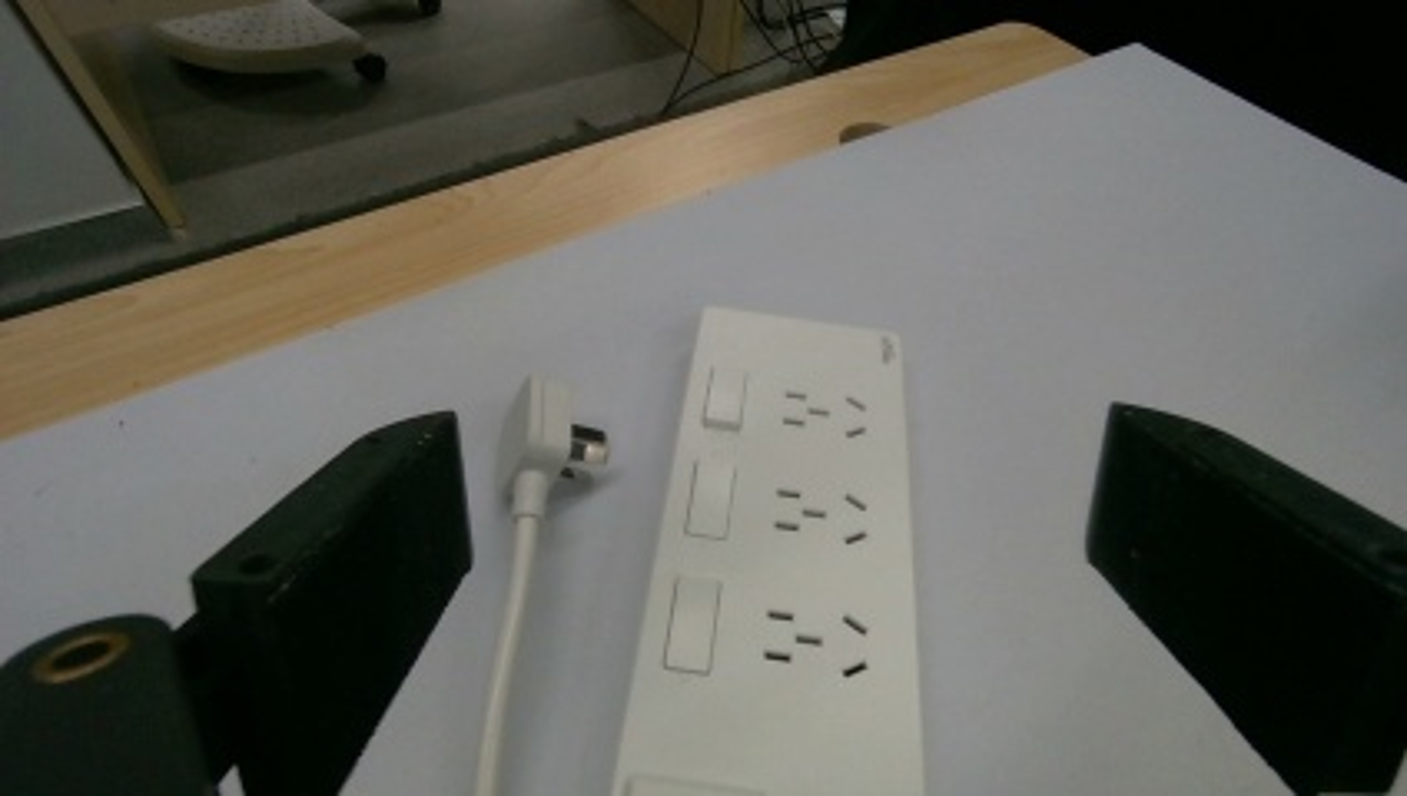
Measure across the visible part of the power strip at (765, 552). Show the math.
Physical size ≈ 8.4 cm
Edge pixels: (658, 552), (910, 552)
Apparent size = 910 − 658 = 252 px
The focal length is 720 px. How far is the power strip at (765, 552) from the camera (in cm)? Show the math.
Depth = focal length × physical size ÷ apparent size = 720 × 8.4 ÷ 252 = 24.0 cm
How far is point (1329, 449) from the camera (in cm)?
31.2
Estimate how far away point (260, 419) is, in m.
0.28
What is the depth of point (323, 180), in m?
1.38
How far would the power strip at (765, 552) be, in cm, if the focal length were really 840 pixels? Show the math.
Depth = focal length × physical size ÷ apparent size = 840 × 8.4 ÷ 252 = 28.0 cm
